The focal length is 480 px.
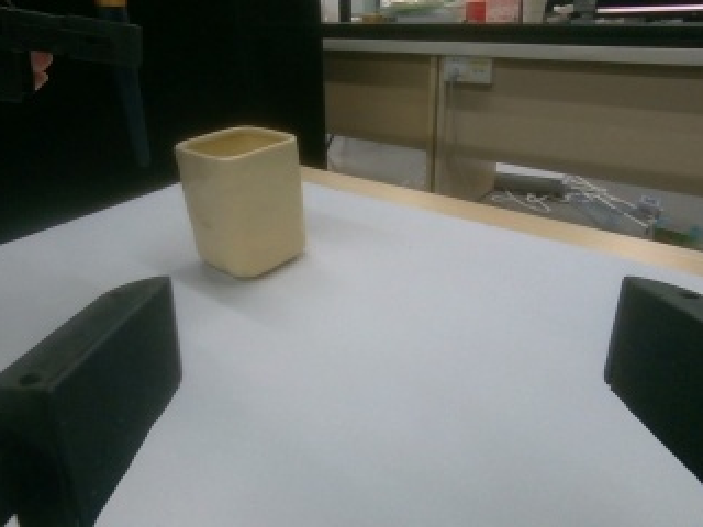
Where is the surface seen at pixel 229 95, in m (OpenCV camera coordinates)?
(-0.328, -0.452, 1.276)

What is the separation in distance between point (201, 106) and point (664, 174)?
4.461ft

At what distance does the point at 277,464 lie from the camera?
0.817 feet

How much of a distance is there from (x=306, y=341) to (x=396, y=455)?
112mm

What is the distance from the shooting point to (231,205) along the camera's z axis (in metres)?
0.370

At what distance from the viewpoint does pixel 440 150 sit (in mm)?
1818

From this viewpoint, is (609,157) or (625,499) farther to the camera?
(609,157)

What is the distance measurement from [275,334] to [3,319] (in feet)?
0.726

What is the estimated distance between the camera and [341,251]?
1.481 ft

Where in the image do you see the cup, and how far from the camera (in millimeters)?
(242, 200), 370 millimeters

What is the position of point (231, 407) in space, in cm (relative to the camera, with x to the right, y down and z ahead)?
(-7.2, 8.6, 28.4)

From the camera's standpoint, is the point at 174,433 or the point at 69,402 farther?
the point at 174,433

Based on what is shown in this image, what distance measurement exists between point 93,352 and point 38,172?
853 mm

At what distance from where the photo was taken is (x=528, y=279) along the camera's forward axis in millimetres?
395

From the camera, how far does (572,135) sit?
61.04 inches

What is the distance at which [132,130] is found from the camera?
32.4 centimetres

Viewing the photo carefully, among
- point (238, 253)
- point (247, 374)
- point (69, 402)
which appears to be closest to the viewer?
point (69, 402)

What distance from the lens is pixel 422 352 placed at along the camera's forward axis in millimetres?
322
